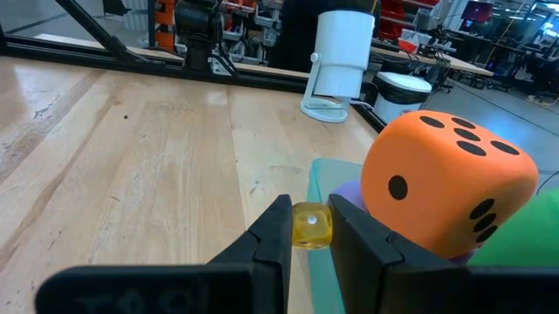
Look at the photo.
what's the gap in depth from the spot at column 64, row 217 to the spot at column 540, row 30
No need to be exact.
163 inches
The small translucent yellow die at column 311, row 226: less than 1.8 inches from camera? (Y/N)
N
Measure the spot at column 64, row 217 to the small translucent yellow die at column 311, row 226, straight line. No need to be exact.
10 inches
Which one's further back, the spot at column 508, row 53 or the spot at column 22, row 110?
the spot at column 508, row 53
